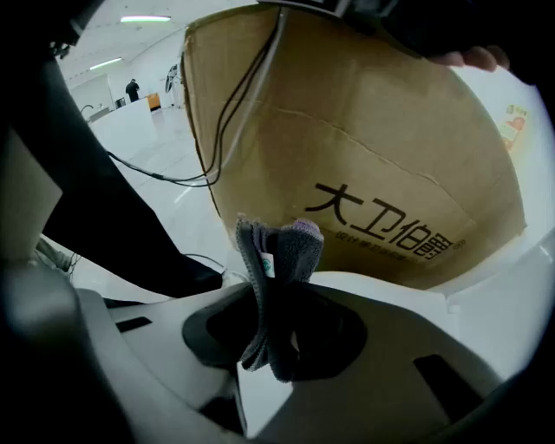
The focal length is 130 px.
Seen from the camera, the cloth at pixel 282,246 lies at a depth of 95 millimeters.
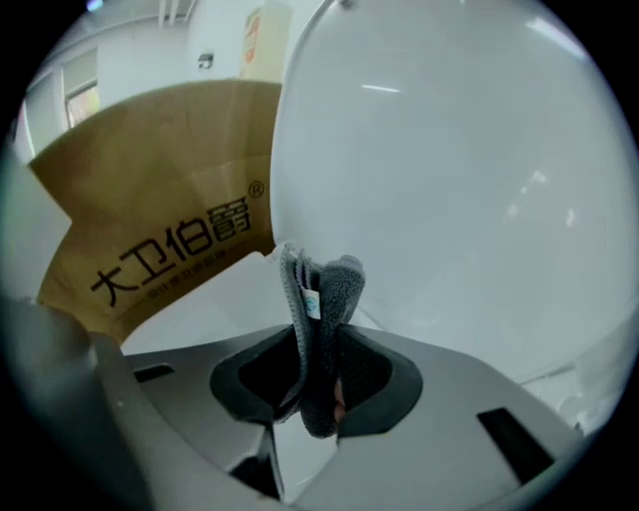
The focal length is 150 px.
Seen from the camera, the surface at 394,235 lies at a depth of 109 millimeters.
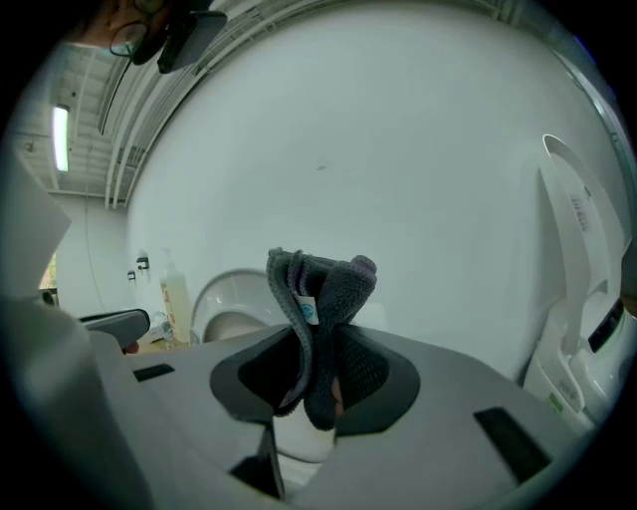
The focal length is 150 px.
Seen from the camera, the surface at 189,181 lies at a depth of 517 millimeters.
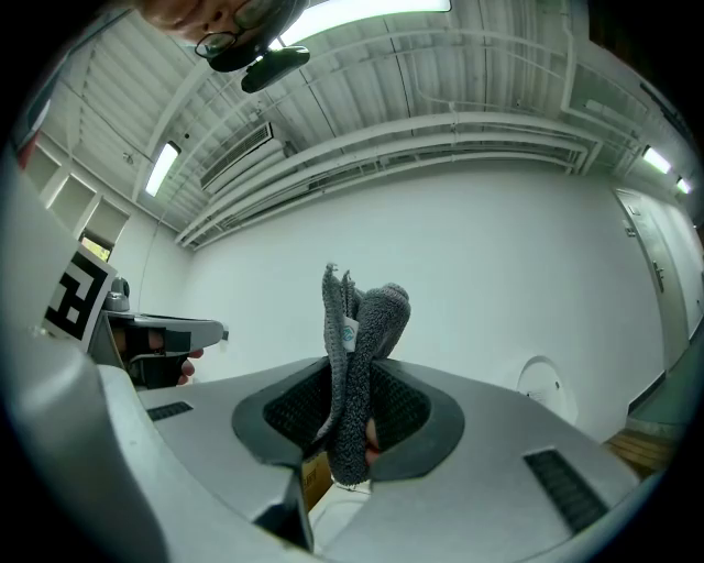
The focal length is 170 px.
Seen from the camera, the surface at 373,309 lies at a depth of 102 millimeters.
